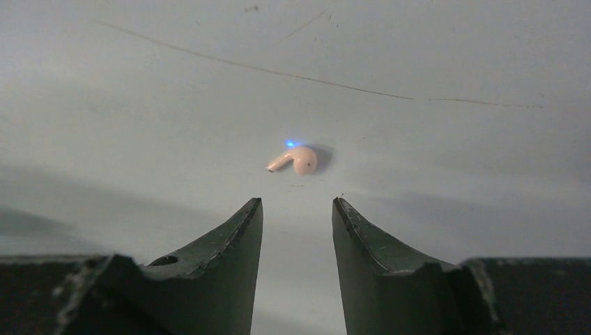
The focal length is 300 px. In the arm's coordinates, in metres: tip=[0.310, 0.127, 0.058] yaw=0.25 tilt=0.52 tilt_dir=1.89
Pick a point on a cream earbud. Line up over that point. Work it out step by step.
Cream earbud: at (300, 153)
Going straight down, the gripper lands at: (300, 170)
Gap right in the picture: about 0.001 m
Gap up in the picture: about 0.010 m
Picture right, in the arm's axes = (cos(yaw), sin(yaw)) = (cos(0.25), sin(0.25)) = (0.969, 0.247)
Picture up, in the arm's axes = (-sin(yaw), cos(yaw)) = (-0.247, 0.969)
Move = gap right * picture right + gap up * picture up = 0.001 * (0.969, 0.247) + 0.010 * (-0.247, 0.969) = (-0.002, 0.010) m
Target = tip + move = (0.310, 0.127) + (-0.002, 0.010) = (0.308, 0.137) m
Length of the move = sqrt((-0.002)^2 + 0.010^2) = 0.010 m
Lined up before the move (within 0.02 m)? 0.010 < 0.02, so yes
